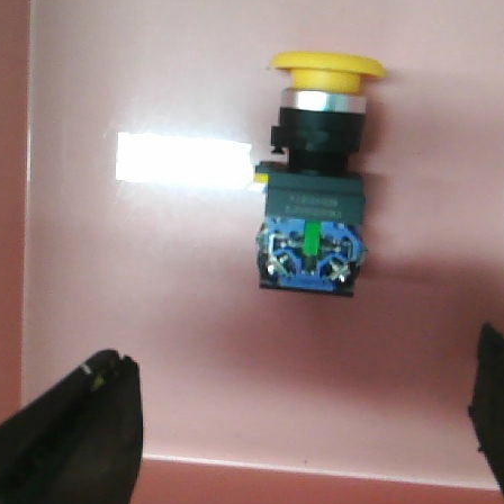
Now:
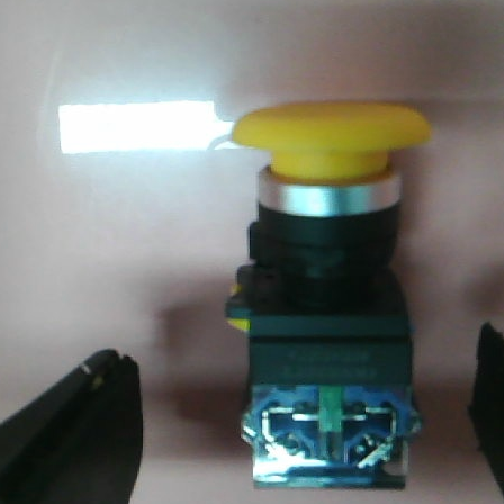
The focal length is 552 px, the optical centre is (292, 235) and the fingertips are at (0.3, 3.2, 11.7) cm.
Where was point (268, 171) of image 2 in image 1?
[288, 89]
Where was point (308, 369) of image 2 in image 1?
[301, 208]
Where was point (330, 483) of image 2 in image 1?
[307, 287]
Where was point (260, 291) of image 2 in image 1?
[276, 163]
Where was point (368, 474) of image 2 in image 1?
[331, 285]
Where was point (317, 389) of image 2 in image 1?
[305, 222]
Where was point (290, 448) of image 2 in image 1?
[284, 263]
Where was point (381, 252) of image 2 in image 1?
[351, 140]
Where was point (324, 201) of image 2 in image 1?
[319, 101]
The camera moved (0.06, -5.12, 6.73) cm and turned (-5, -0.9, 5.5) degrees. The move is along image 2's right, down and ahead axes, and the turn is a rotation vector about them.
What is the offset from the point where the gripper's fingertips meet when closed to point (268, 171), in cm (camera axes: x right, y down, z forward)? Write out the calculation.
In image 1: (288, 89)
Lens distortion: small
Corrected for the turn = (288, 89) rotated by (5, 0.9, -5.5) degrees = (280, 37)
Disparity in y = 37 - 171 = -134 px
Pixels from centre = 37 - 235 = -198 px
Depth = (focal length · move down - pixels from centre · move ahead) / disparity = (552 · (-5.12) - (-198) · 6.73) / (-134) = (-2826.24 - (-1332.54)) / (-134) = -1493.7 / (-134) = 11.1 cm
Right of the camera = (x - centre x) · depth / focal length = (268 - 292) · 11.1 / 552 = -0.5 cm
Down from the camera = (y - centre y) · depth / focal length = (171 - 235) · 11.1 / 552 = -1.3 cm
Offset = (right, down, depth) - fingertips = (-0.5, -1.3, 11.1) - (0.3, 3.2, 11.7) = (-0.8, -4.5, -0.6) cm
Would closing now pinch that exact spot? no
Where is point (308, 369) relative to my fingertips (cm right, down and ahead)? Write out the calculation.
In image 1: (301, 208)
Lens distortion: small
Corrected for the turn = (301, 208) rotated by (5, 0.9, -5.5) degrees = (305, 158)
Disparity in y = 158 - 369 = -211 px
Pixels from centre = 158 - 235 = -77 px
Depth = (focal length · move down - pixels from centre · move ahead) / disparity = (552 · (-5.12) - (-77) · 6.73) / (-211) = (-2826.24 - (-518.21)) / (-211) = -2308.03 / (-211) = 10.9 cm
Right of the camera = (x - centre x) · depth / focal length = (308 - 292) · 10.9 / 552 = 0.3 cm
Down from the camera = (y - centre y) · depth / focal length = (369 - 235) · 10.9 / 552 = 2.6 cm
Offset = (right, down, depth) - fingertips = (0.3, 2.6, 10.9) - (0.3, 3.2, 11.7) = (0.0, -0.6, -0.8) cm
Would closing now pinch that exact spot? yes
